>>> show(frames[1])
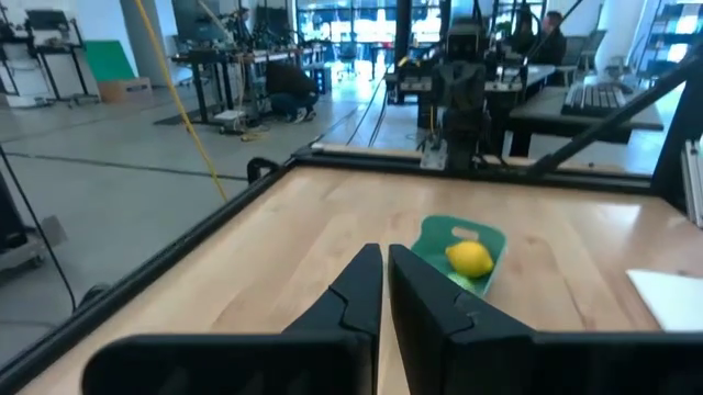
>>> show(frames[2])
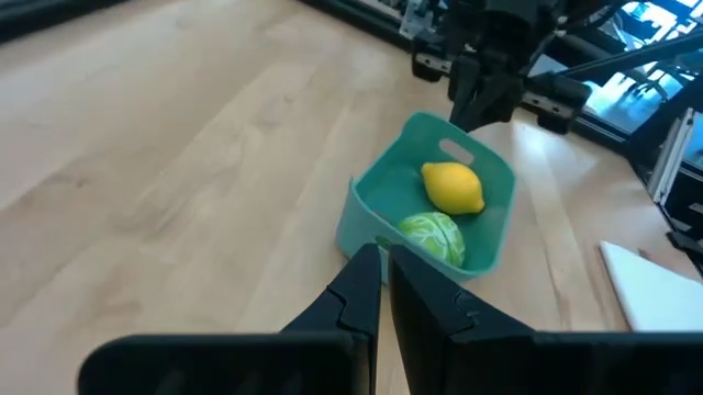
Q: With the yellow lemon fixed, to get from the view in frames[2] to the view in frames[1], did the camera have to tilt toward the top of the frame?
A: yes
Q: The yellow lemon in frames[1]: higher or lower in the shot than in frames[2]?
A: lower
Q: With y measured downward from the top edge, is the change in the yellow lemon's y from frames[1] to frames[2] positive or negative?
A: negative
